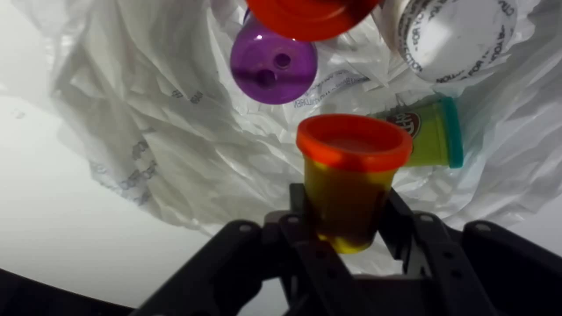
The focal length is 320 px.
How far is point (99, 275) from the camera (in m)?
0.483
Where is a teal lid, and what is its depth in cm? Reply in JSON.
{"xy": [449, 109], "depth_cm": 22.4}
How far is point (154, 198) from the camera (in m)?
0.175
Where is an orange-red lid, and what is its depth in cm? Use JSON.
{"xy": [356, 143], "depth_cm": 15.4}
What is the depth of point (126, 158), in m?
0.160
